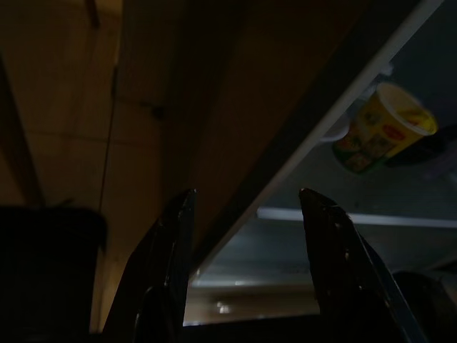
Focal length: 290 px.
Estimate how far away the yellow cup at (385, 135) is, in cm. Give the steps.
Actual size ~ 12.5 cm
Edges: (357, 173), (414, 98)
Size in pixels = sqrt((414 - 357)**2 + (173 - 98)**2) = 94 px
Depth = focal length * actual size / size in pixels = 290 * 12.5 / 94 = 38.6 cm
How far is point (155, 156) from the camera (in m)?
0.82
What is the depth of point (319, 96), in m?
0.18
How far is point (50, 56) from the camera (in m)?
0.91
